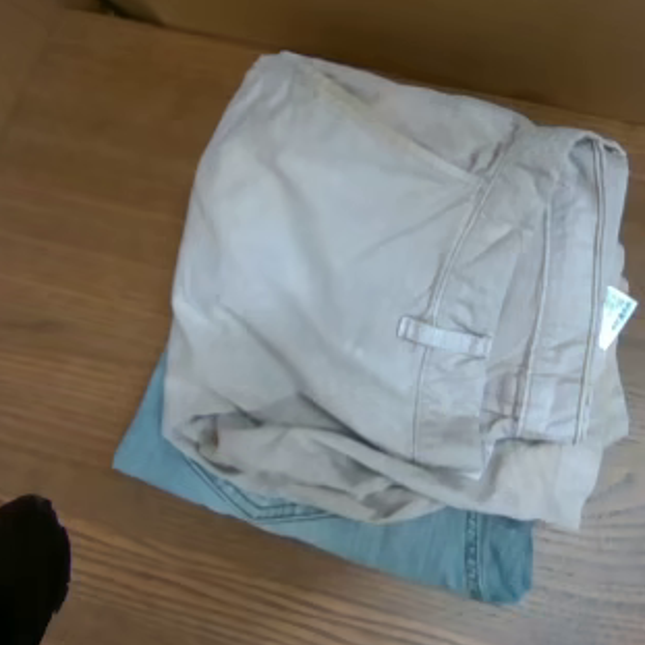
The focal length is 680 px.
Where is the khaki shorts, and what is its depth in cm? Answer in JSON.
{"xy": [380, 316], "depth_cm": 40.0}
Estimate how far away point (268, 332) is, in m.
0.392
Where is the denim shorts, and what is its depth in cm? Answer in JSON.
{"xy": [337, 527], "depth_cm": 39.9}
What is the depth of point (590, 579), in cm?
42.1
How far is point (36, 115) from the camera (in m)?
0.528
